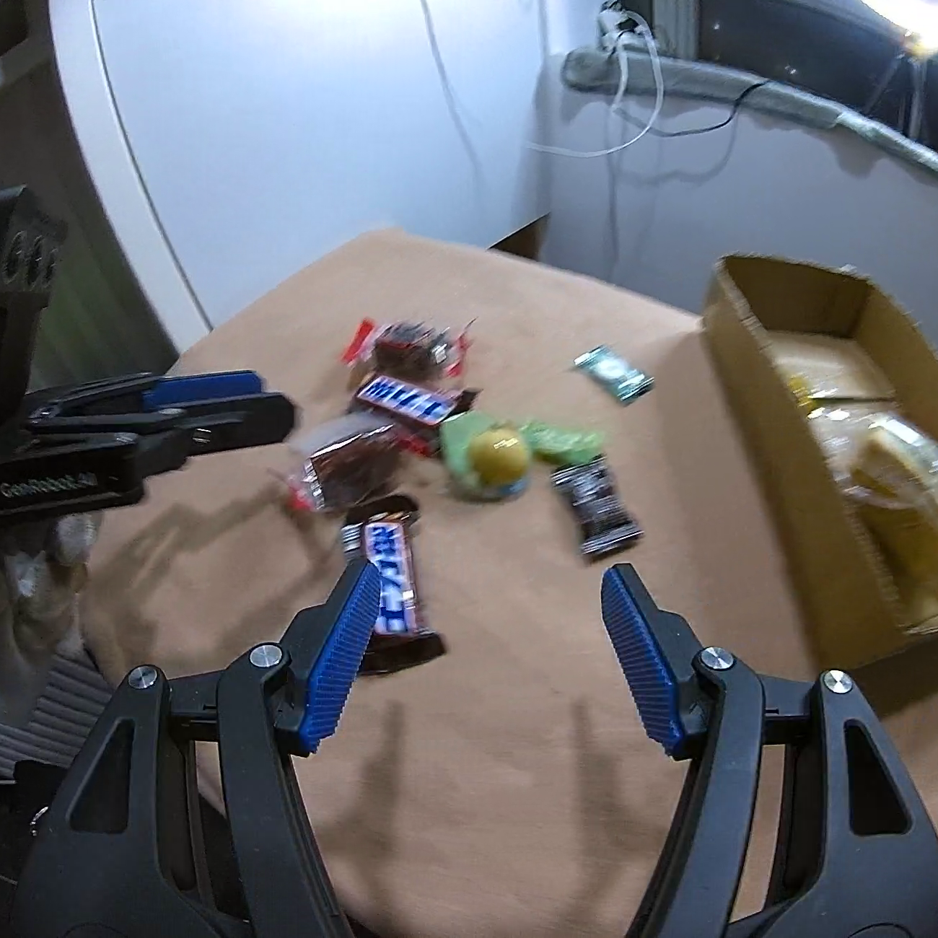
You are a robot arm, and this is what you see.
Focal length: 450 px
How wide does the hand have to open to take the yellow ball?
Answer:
1.1 in.
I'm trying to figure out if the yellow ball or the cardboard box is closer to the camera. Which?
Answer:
The cardboard box.
